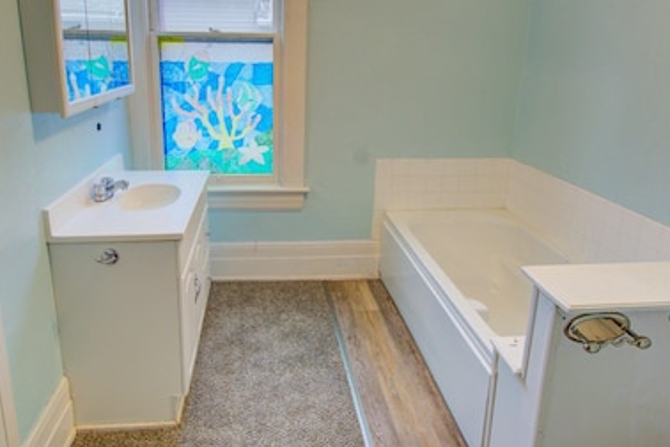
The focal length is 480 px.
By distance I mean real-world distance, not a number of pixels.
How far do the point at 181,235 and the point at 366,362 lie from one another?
44.5 inches

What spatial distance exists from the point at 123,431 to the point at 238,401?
451 mm

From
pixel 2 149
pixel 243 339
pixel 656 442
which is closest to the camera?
pixel 2 149

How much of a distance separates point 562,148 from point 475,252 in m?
0.77

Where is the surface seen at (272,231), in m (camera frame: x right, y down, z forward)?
(-0.40, 0.04, 2.97)

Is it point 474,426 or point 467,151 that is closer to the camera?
point 474,426

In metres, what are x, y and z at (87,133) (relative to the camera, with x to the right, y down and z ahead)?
(-1.05, -0.38, 1.94)

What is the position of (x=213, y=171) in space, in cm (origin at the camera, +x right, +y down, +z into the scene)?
(-74, -32, 285)

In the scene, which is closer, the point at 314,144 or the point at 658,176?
the point at 658,176

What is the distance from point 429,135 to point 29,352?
2.28m

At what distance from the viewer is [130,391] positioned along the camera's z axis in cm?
187

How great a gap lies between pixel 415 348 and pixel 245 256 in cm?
115

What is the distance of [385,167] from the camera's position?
2943 mm

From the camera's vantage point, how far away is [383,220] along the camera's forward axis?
3.05m

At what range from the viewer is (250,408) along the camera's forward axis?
203 centimetres

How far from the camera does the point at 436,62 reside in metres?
2.76

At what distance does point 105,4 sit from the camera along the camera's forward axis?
1.86m

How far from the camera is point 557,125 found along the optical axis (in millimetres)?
2565

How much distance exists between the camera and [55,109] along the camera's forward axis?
145cm

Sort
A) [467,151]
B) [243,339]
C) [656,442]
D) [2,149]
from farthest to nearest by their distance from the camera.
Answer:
[467,151]
[243,339]
[656,442]
[2,149]

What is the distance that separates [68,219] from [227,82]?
1.32m

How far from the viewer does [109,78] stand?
191 centimetres

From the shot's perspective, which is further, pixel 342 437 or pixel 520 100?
pixel 520 100
